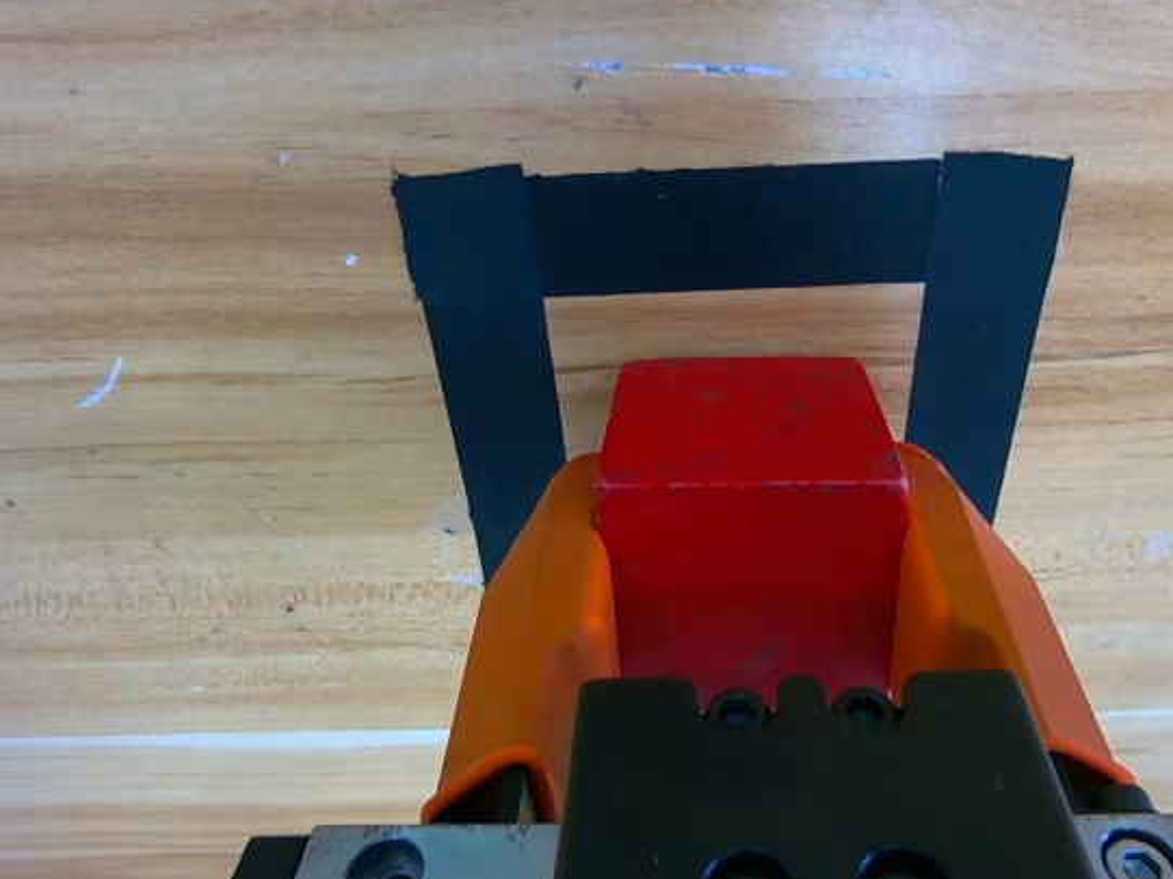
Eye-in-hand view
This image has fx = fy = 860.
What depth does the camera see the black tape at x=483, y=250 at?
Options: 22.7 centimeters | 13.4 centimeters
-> 13.4 centimeters
